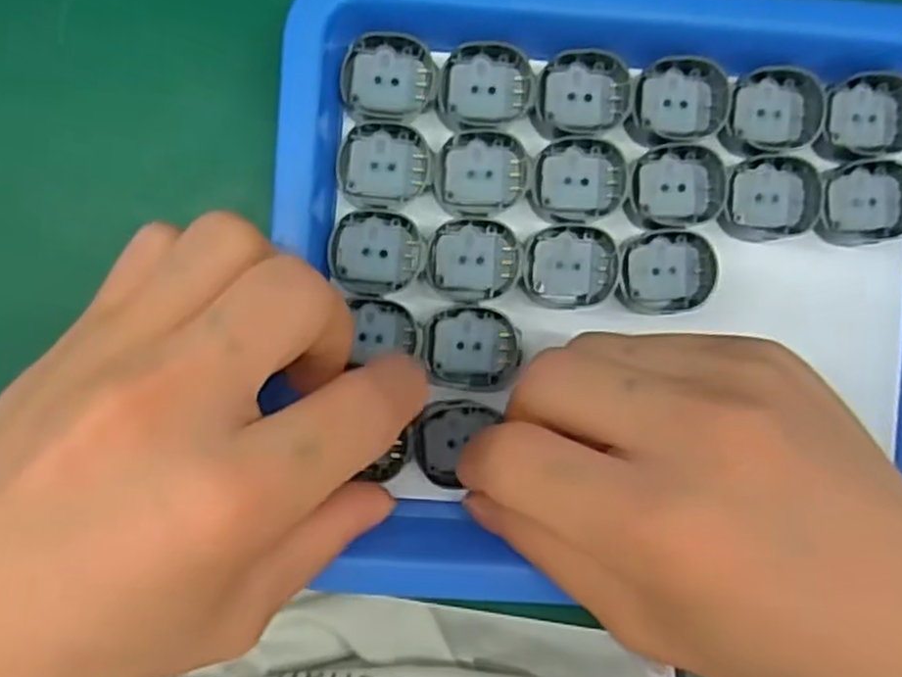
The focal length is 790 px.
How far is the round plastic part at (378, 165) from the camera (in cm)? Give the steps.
Endpoints: (337, 166), (430, 165)
Actual size ≈ 2.8 cm
Size in pixels = √((430 − 337)² + (166 − 165)²) = 93 px
Depth = focal length × actual size / size in pixels = 790 × 2.8 / 93 = 23.8 cm
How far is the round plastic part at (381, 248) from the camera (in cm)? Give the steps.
Endpoints: (328, 253), (422, 253)
Actual size ≈ 2.8 cm
Size in pixels = 422 − 328 = 94 px
Depth = focal length × actual size / size in pixels = 790 × 2.8 / 94 = 23.5 cm
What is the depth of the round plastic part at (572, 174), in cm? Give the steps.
Endpoints: (533, 179), (626, 179)
Actual size ≈ 2.8 cm
Size in pixels = 626 − 533 = 93 px
Depth = focal length × actual size / size in pixels = 790 × 2.8 / 93 = 23.8 cm
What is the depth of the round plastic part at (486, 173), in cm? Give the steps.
Endpoints: (435, 174), (527, 173)
Actual size ≈ 2.7 cm
Size in pixels = √((527 − 435)² + (174 − 173)²) = 92 px
Depth = focal length × actual size / size in pixels = 790 × 2.7 / 92 = 23.2 cm
